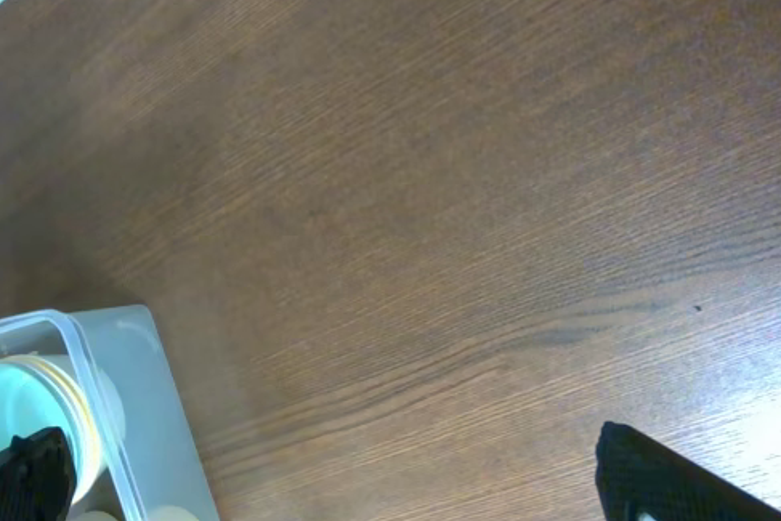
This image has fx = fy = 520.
Input: Gripper-to-container located at 151,483 alignment offset, please. Use centimetres.
Output: left 11.1 cm / down 19.5 cm
Input: How far does the camera sit from the container located at 151,483 in centimetres?
Output: 33.4 cm
